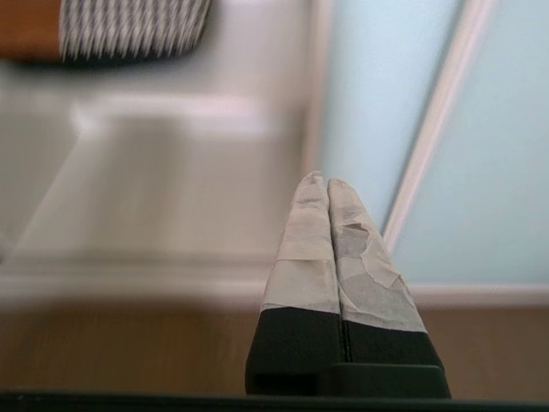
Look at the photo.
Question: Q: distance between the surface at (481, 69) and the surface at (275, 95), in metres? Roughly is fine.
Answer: ~0.30m.

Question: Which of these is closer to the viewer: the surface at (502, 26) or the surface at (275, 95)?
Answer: The surface at (502, 26).

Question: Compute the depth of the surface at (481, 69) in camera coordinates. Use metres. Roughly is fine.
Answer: ~0.46m.

